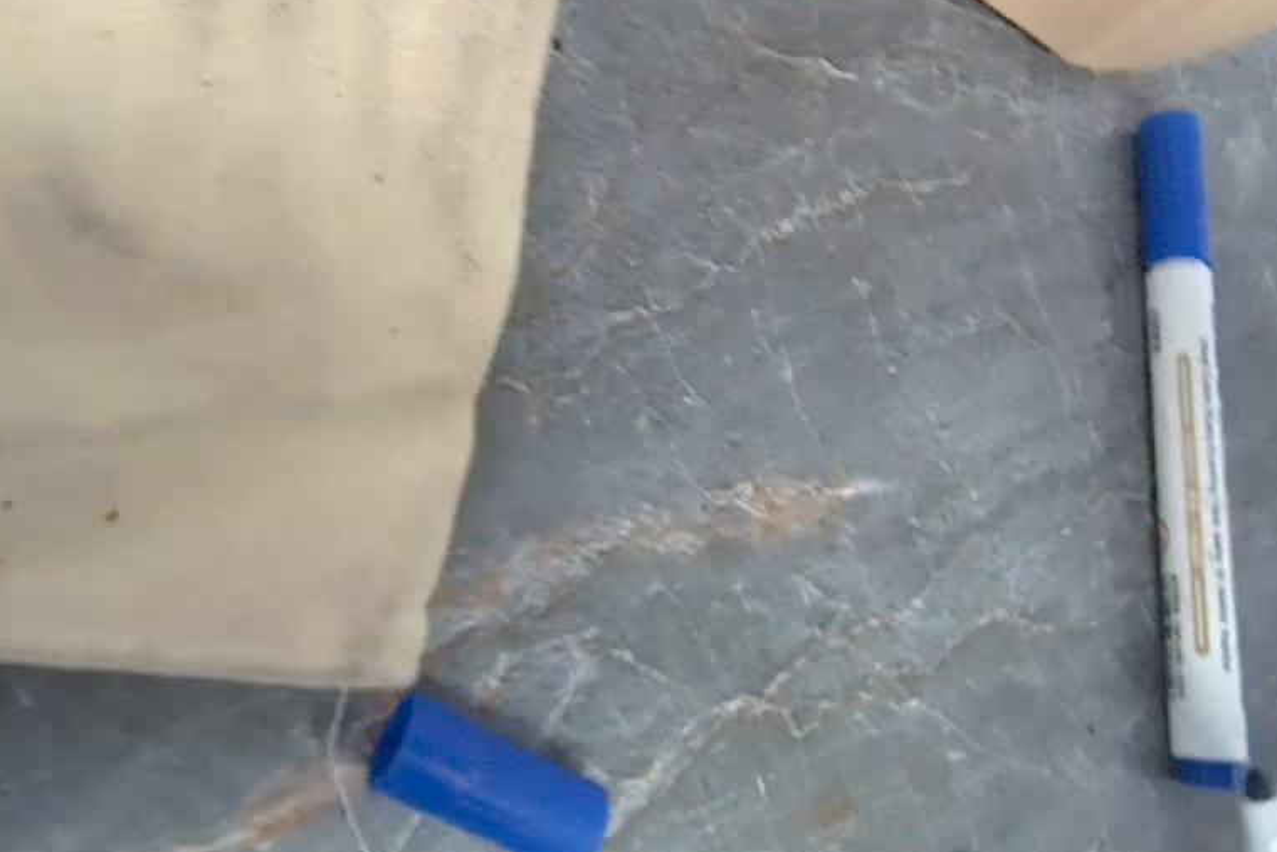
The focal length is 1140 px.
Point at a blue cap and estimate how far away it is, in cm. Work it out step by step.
Pixel: (449, 768)
Edge pixels: (382, 733), (601, 842)
Size in pixels = sqrt((601 - 382)**2 + (842 - 733)**2) = 245 px
Actual size ~ 3.6 cm
Depth = focal length * actual size / size in pixels = 1140 * 3.6 / 245 = 16.8 cm
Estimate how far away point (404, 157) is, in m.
0.17
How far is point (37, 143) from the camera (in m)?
0.16
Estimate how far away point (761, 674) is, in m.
0.20
